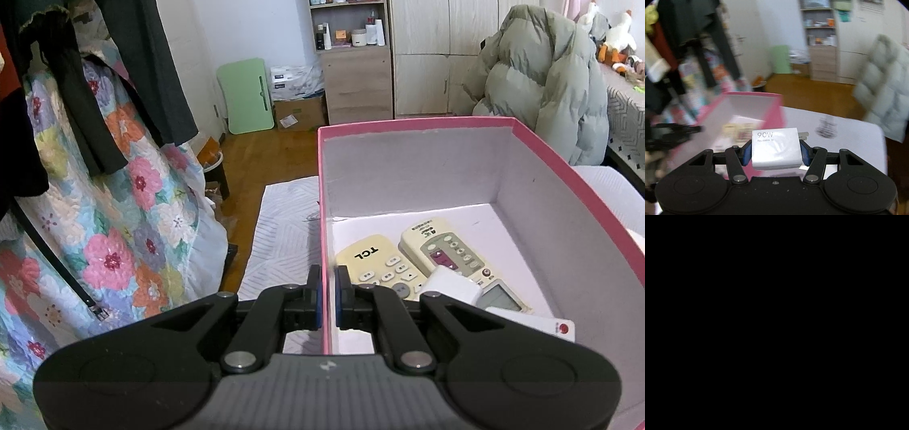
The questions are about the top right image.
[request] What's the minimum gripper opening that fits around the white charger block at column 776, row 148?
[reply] 5.2 centimetres.
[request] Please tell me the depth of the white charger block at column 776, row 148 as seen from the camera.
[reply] 12.6 centimetres.
